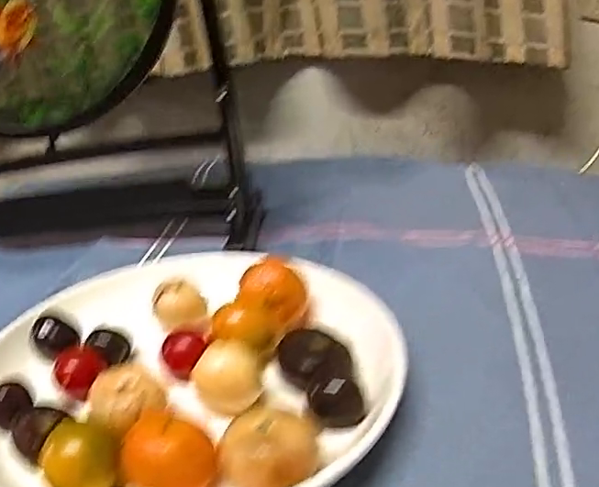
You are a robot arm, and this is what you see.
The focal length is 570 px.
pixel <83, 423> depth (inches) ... 9.2
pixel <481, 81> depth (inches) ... 40.2
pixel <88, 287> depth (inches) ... 15.2
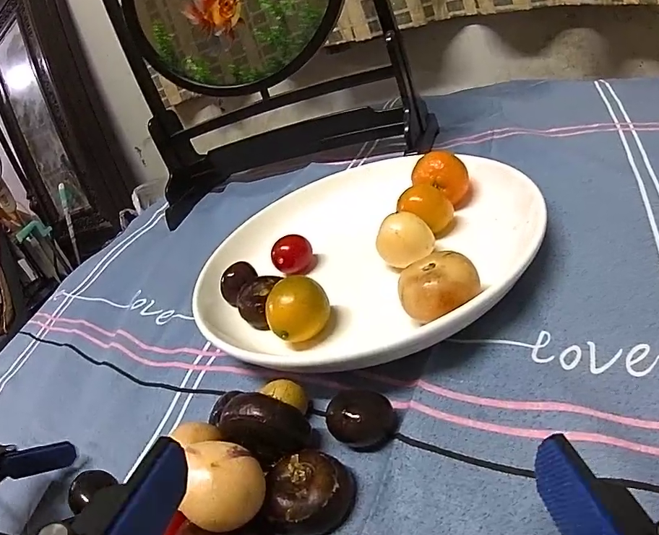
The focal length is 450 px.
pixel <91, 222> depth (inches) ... 62.3
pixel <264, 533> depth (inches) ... 6.5
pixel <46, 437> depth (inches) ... 11.5
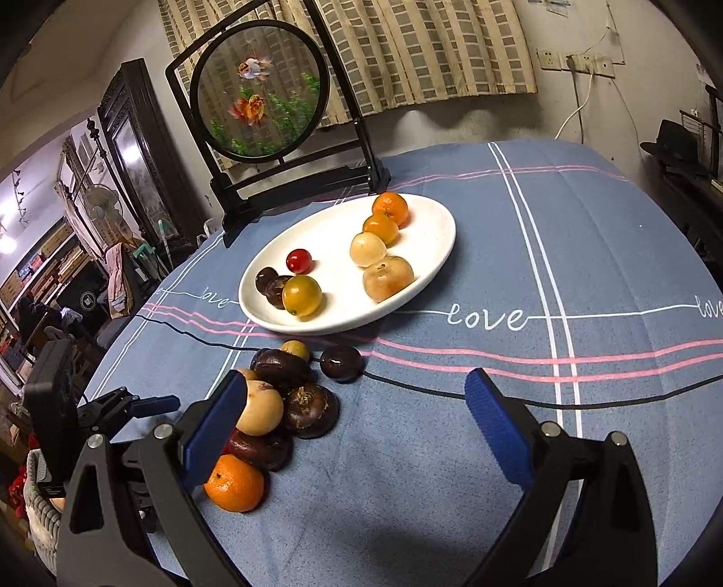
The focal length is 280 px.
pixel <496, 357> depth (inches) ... 6.8
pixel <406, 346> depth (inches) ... 8.4
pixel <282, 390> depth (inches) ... 7.8
